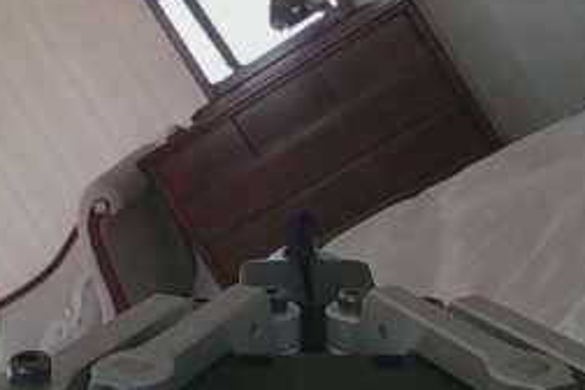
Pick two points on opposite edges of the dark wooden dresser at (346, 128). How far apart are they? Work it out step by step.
Physical size: about 113.1 cm
Edge pixels: (184, 228), (451, 64)
Size in pixels = sqrt((451 - 184)^2 + (228 - 64)^2) = 313 px
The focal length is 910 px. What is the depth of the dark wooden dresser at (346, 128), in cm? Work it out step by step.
Depth = focal length * physical size / size in pixels = 910 * 113.1 / 313 = 328.8 cm
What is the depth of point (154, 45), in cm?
377.1
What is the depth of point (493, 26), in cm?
350.6
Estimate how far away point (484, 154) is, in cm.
307.1
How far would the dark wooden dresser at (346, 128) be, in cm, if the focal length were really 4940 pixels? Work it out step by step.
Depth = focal length * physical size / size in pixels = 4940 * 113.1 / 313 = 1785.0 cm
